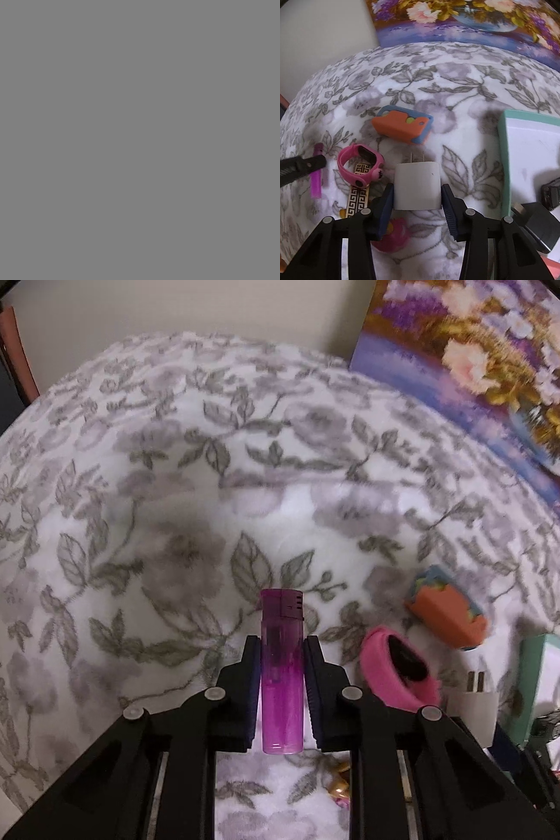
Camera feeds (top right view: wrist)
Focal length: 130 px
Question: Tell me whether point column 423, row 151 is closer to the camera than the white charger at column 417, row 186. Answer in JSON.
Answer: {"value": false}

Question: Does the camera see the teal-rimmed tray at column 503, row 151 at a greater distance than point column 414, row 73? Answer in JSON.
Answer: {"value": false}

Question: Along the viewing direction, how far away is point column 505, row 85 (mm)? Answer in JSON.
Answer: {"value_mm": 174}

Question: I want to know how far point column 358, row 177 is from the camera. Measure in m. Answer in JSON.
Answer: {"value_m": 0.109}

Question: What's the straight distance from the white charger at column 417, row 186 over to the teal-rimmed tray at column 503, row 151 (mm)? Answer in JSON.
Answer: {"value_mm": 92}

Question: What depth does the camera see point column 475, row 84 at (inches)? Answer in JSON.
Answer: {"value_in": 7.2}

